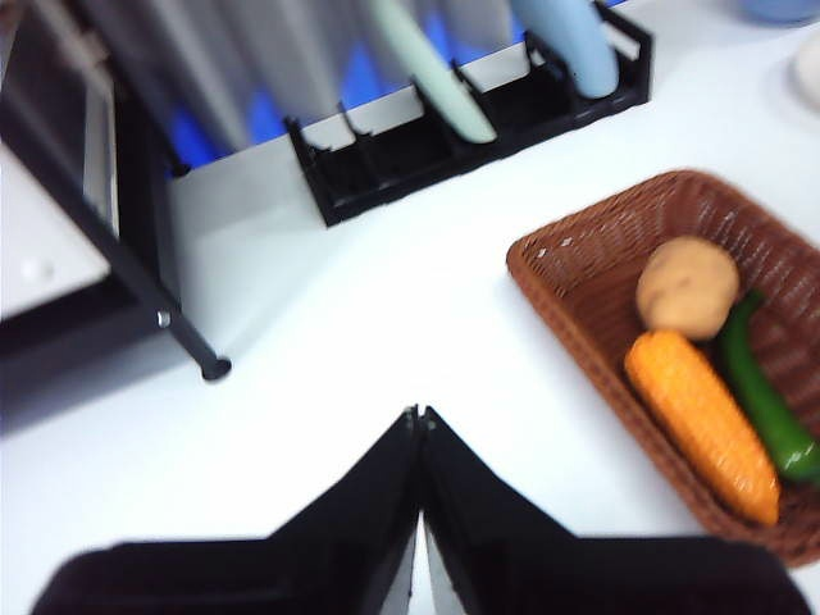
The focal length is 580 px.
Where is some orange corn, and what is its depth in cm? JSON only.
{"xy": [701, 424], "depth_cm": 36.1}
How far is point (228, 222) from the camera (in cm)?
69.5
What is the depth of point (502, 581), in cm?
5.8
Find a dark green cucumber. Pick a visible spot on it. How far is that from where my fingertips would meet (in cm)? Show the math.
Where the fingertips would meet: pixel (419, 425), depth ≈ 13.3 cm
Dark green cucumber: pixel (765, 401), depth ≈ 38.3 cm
Ahead = object depth − fingertip depth = 38.3 − 13.3 = 25.0 cm
Right of the fingertips ≈ 22.6 cm
Down from the fingertips ≈ 3.4 cm
Straight-line distance = √(ahead² + right² + down²) = √(25.0² + 22.6² + 3.4²) = 33.9 cm
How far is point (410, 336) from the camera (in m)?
0.53
